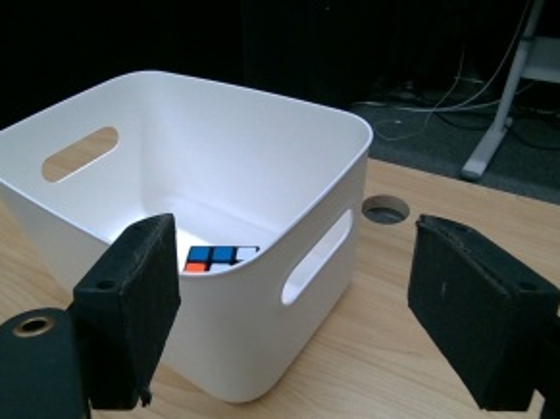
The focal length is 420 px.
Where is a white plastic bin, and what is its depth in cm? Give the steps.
Pixel: (237, 158)
Edges: (72, 98), (338, 297)
Span in pixels = sqrt((338 - 72)^2 + (297 - 98)^2) = 332 px
Physical span: about 28.5 cm
Distance = focal length * physical span / span in pixels = 420 * 28.5 / 332 = 36.1 cm
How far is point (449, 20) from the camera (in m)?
1.786
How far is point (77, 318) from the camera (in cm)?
7.1
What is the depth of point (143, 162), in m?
0.442
